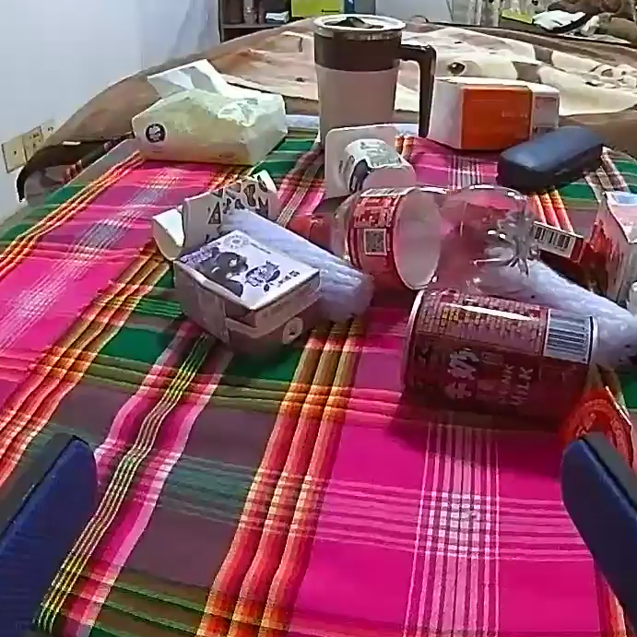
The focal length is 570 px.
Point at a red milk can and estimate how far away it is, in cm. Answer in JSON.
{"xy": [491, 356], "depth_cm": 23.8}
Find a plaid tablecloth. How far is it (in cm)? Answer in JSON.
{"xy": [321, 531], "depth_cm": 20.4}
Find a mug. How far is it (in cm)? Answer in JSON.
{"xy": [358, 71], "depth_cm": 51.0}
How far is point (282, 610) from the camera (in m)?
0.173
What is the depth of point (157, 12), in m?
2.068
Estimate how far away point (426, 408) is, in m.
0.262
